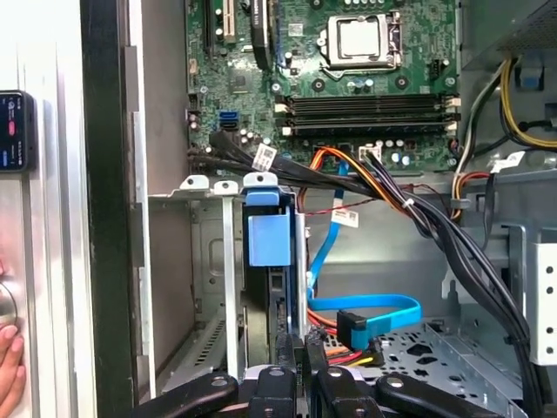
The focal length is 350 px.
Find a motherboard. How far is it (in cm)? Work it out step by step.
Location: (297, 76)
Edge pixels: (188, 87), (457, 87)
Apparent size = 457 − 188 = 269 px
Physical size ≈ 24.3 cm
Depth = focal length × physical size / apparent size = 350 × 24.3 / 269 = 31.6 cm
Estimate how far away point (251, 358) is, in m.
0.183
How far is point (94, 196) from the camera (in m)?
0.162
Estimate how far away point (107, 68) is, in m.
0.160
